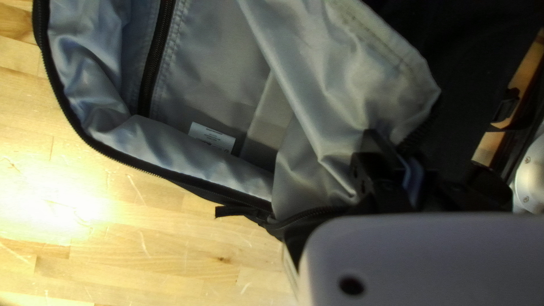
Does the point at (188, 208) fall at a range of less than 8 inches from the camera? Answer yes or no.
No
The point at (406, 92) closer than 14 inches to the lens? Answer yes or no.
Yes
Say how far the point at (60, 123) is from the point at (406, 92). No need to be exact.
~13 inches
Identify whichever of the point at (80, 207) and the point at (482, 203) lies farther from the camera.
The point at (80, 207)
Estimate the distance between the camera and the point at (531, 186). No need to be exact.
~15 inches
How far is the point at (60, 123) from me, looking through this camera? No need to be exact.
~12 inches
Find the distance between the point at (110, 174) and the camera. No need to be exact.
~13 inches
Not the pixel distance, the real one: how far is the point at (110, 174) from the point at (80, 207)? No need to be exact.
~2 inches
